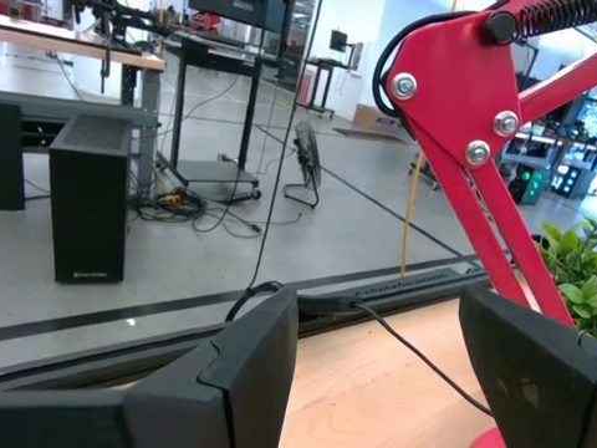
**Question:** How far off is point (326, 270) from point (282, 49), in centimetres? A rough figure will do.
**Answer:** 138 cm or so.

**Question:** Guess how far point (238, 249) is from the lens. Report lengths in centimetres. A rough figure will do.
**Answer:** That's 221 cm.

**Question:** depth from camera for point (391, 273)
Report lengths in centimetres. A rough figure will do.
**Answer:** The camera is 232 cm from point (391, 273).

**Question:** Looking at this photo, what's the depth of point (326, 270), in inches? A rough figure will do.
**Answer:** About 86 in.

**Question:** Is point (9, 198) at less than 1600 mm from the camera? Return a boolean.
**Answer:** False

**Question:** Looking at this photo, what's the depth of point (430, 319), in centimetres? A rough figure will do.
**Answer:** Somewhere near 41 cm.

